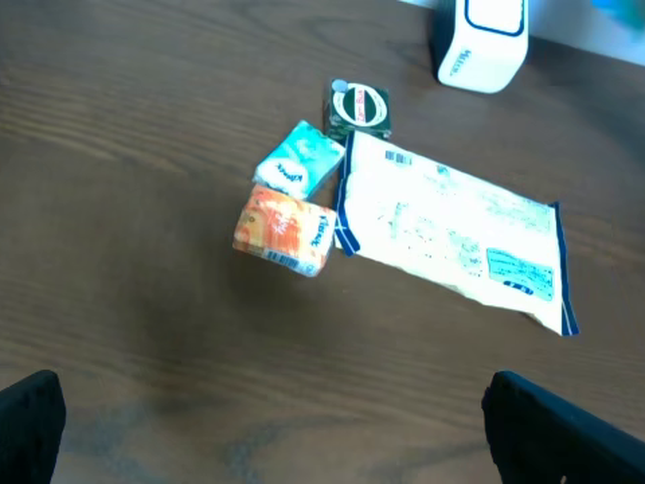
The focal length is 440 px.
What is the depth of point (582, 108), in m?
0.54
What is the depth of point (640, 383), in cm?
37.6
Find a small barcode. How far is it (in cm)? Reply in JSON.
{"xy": [394, 156], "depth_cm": 38.3}
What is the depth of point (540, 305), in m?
0.36
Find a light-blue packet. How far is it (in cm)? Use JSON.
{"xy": [296, 168], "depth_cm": 37.0}
